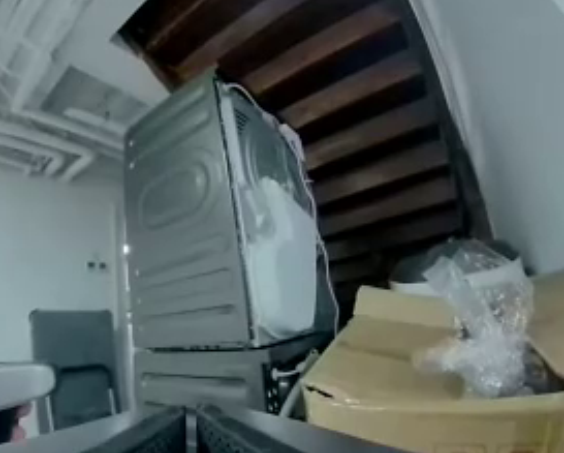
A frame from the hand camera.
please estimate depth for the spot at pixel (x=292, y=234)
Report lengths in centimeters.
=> 92.1 cm
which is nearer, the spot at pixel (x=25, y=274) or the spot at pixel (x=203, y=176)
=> The spot at pixel (x=203, y=176)
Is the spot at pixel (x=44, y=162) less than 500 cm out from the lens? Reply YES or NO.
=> YES
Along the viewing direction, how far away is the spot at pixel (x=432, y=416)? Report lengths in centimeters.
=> 27.4 cm
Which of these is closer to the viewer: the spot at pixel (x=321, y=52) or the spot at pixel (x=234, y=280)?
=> The spot at pixel (x=234, y=280)
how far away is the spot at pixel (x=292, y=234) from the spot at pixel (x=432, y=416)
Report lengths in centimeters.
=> 67.8 cm
